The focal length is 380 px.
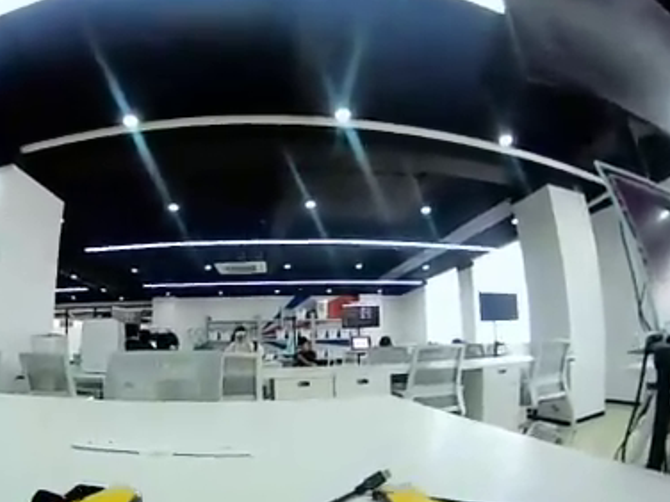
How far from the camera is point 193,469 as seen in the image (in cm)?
39.8

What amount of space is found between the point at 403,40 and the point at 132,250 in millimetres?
4463

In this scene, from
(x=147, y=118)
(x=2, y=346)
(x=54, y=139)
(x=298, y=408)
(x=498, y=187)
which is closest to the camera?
(x=298, y=408)

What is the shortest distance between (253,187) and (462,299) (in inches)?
154.59

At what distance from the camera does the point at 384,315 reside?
567.2cm

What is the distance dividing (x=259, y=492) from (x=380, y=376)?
222.7cm

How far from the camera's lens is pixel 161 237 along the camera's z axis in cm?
495.7

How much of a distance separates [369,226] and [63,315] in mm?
4848

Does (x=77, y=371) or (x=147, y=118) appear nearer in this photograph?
(x=77, y=371)

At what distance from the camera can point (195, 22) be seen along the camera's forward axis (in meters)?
2.043

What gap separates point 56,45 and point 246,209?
3.229 m

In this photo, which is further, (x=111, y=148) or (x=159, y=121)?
(x=111, y=148)

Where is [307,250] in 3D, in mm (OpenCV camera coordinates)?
(-399, -11, 5473)

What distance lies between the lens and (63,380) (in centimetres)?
194.6

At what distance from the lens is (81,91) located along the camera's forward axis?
231.9 cm

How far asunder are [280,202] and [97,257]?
286.1 centimetres

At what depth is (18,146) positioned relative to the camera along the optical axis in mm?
2457

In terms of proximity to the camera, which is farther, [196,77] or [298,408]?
[196,77]

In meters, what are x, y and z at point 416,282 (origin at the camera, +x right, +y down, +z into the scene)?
(1.301, 0.463, 5.907)

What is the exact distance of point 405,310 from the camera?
5.755 m

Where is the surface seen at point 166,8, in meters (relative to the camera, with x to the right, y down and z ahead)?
(-0.934, -1.620, 1.861)

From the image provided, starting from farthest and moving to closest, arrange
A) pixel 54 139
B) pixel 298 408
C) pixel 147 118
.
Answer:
pixel 147 118 → pixel 54 139 → pixel 298 408

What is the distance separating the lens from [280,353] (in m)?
5.121
